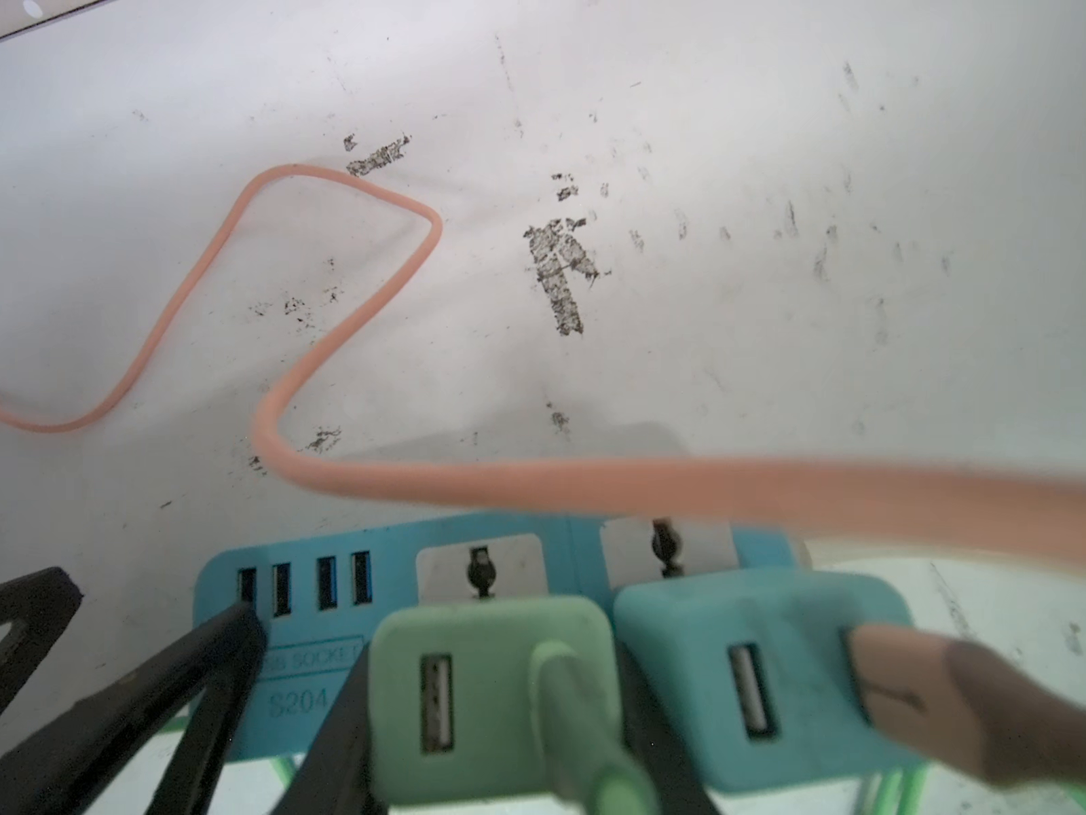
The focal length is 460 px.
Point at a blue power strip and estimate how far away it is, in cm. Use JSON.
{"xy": [362, 564], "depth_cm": 12.6}
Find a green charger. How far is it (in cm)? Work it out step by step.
Location: (493, 680)
Endpoints: (368, 705), (620, 705)
Apparent span = 620 - 368 = 252 px
Actual span: about 3.9 cm
Depth = focal length * actual span / apparent span = 460 * 3.9 / 252 = 7.1 cm
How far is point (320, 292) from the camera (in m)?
0.180
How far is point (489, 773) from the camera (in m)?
0.067
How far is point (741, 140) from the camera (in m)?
0.187
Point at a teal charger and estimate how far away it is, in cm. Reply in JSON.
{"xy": [737, 640], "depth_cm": 7.2}
